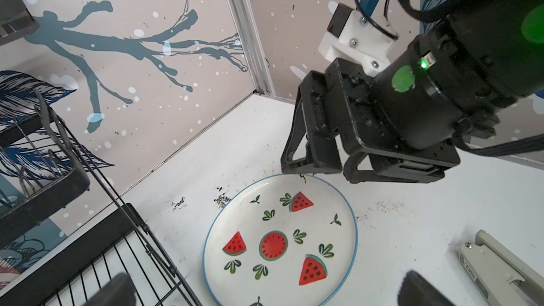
Would a 6 in advance of the gripper leave its fingertips short of the spot where they're even with the cream plate located at 280,249?

Yes.

State which side of the image the cream plate located at 280,249 should be moved toward to align with the gripper.

left

